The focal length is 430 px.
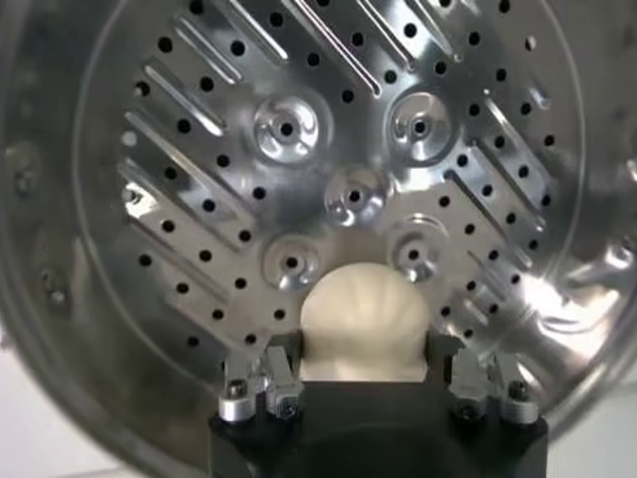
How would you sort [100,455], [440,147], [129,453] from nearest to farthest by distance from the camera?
1. [129,453]
2. [440,147]
3. [100,455]

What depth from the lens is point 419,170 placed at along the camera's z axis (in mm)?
245

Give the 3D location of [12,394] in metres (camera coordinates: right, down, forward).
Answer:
(-0.274, 0.139, 0.395)

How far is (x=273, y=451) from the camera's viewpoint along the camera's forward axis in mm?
124

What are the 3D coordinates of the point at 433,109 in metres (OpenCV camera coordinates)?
(0.066, -0.074, 0.239)

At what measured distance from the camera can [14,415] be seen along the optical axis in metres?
0.400

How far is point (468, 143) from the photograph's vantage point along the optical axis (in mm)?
242

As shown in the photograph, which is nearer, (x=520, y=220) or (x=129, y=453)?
(x=129, y=453)

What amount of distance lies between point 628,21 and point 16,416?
1.759 feet

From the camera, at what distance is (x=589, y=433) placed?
1.389 feet

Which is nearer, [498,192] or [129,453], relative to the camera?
[129,453]

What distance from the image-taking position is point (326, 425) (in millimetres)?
134

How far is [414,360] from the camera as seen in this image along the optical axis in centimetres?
22.0

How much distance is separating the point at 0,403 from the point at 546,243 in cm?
47.1

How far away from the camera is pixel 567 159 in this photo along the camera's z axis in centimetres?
24.4

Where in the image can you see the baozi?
(361, 318)

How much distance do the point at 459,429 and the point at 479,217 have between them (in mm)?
147

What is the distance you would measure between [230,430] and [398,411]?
5.5 cm
